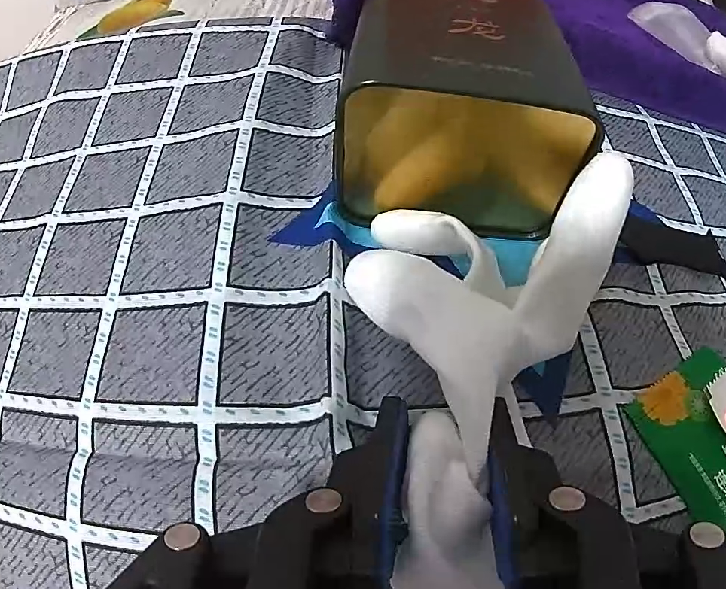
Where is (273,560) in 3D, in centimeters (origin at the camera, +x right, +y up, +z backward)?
(-1.6, -4.2, -6.4)

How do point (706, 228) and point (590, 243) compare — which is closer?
point (590, 243)

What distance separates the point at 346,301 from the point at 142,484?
8.4cm

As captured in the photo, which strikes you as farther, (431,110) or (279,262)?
(279,262)

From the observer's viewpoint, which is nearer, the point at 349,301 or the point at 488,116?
the point at 488,116

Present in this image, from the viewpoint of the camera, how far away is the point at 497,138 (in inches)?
5.01

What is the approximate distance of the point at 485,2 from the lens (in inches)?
5.75

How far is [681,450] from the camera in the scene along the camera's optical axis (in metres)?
0.115

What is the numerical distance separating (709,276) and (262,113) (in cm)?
20.6

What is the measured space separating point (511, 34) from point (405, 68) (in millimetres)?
48

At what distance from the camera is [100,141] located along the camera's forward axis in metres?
0.186

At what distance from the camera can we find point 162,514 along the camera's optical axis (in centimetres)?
10.8

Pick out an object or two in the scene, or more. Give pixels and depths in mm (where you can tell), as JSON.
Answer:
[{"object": "dark tin box", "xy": [462, 96], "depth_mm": 116}, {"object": "purple towel", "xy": [637, 36]}, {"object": "white glove", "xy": [508, 291]}]

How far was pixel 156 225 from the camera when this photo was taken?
162 millimetres

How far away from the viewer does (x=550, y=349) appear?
0.389 feet

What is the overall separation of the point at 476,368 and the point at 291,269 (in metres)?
0.072

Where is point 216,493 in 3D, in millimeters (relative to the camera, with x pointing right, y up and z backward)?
(-41, -52, -112)

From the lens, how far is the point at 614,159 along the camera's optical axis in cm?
12.2
